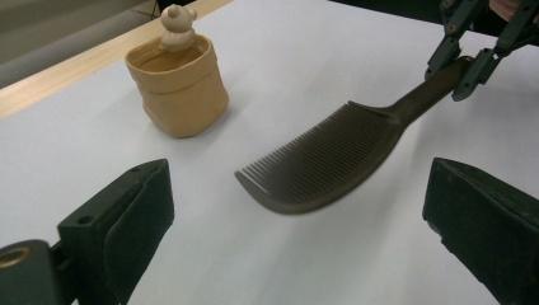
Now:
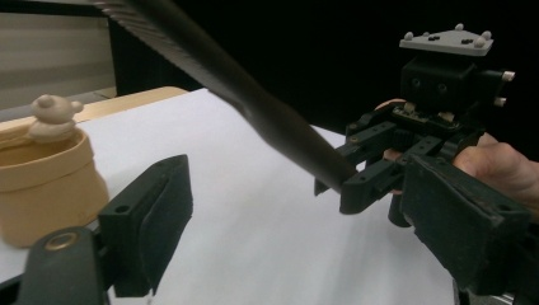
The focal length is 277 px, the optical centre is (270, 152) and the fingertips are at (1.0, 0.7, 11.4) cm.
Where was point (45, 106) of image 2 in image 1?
[173, 15]
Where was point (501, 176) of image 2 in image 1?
out of view
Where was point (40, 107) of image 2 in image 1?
[169, 17]
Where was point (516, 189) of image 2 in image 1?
out of view
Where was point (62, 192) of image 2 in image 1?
[203, 92]
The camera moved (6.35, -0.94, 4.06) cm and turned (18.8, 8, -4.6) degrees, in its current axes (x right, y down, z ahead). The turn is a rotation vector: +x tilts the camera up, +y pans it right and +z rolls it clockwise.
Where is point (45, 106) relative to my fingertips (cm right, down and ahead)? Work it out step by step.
Same point in image 1: (173, 15)
Lens distortion: small
With the camera's turn undone = (173, 15) rotated by (-18.8, -8, 4.6) degrees = (147, 103)
Parallax in x = 147 - 45 = 102 px
Pixels from centre = 147 - 270 = -123 px
Depth = (focal length * move right - pixels from centre * move ahead) / parallax = (277 * 6.35 - (-123) * 4.06) / 102 = (1758.95 - (-499.38)) / 102 = 2258.33 / 102 = 22.1 cm
Right of the camera ≈ -18.1 cm
Down from the camera ≈ -3.8 cm
From the fingertips = (right, down, depth) - fingertips = (-18.1, -3.8, 22.1) - (1.0, 0.7, 11.4) = (-19.1, -4.5, 10.7) cm
Would the fingertips close on that exact spot? no
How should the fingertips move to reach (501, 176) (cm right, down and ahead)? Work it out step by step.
Same point in image 1: out of view, so can't triangulate
Estimated depth ≈ 19.7 cm
Right of the camera ≈ 16.7 cm
Down from the camera ≈ 1.7 cm
From the fingertips = (right, down, depth) - fingertips = (16.7, 1.7, 19.7) - (1.0, 0.7, 11.4) = (15.7, 1.0, 8.3) cm
Would the fingertips close on that exact spot? no
